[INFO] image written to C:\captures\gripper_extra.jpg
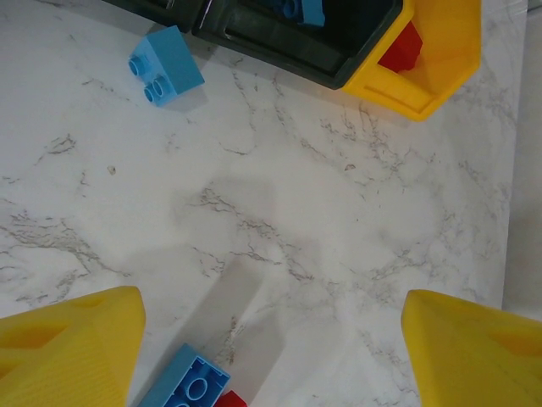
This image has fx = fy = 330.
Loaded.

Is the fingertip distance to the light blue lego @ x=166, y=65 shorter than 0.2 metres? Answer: yep
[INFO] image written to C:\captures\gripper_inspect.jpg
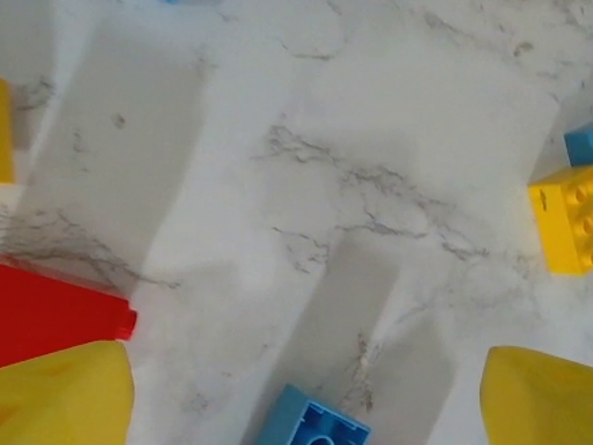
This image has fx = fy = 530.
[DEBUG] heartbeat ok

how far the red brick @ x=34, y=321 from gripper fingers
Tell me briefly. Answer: About 0.085 metres from the red brick @ x=34, y=321.
